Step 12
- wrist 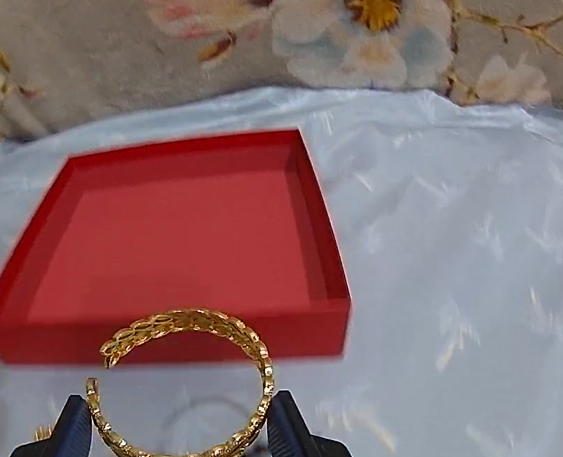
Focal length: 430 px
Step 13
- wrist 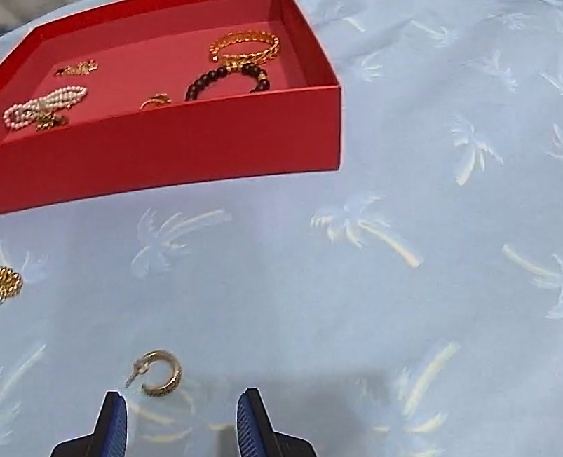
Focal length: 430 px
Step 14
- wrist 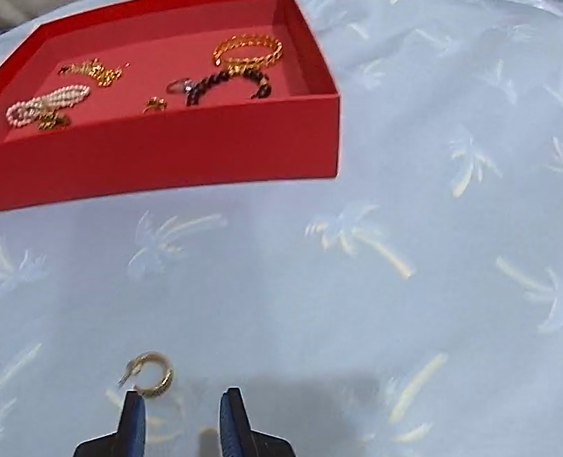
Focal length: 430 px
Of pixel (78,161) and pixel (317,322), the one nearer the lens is pixel (317,322).
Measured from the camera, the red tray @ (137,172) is 21.8 cm away.
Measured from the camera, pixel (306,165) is 22.4 cm away.
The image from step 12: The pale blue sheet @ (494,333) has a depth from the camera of 28.1 cm.
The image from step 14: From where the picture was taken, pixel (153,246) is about 20.0 cm away.
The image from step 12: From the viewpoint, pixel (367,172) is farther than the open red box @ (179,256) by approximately 7.7 cm.
